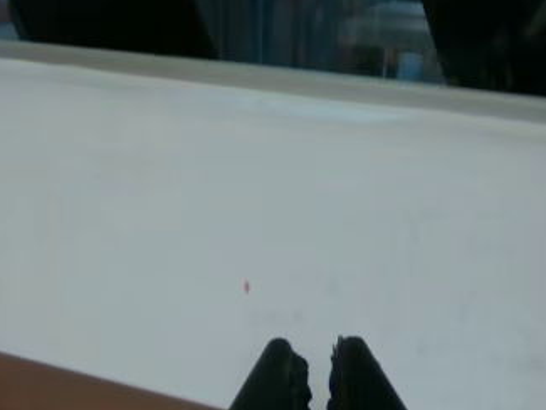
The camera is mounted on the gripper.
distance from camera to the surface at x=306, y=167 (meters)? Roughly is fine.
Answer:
0.48 m or so.
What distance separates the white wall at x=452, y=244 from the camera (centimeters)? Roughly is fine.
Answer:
The white wall at x=452, y=244 sits about 46 cm away.
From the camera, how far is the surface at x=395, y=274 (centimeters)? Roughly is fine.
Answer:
It's about 49 cm away.
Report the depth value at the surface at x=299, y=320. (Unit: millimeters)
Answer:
546 mm from the camera.
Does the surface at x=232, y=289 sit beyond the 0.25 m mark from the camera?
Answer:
Yes.
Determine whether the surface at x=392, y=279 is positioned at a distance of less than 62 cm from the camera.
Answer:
Yes.
